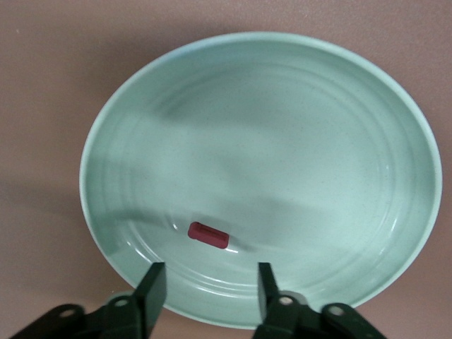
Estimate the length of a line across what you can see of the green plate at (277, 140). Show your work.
Physical size ≈ 18.6 cm
Opposite edges: (84, 213), (434, 140)
Size in the image = √((434 - 84)² + (213 - 140)²) = 358 px
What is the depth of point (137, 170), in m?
0.166
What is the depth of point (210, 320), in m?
0.200
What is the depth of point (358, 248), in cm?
18.1
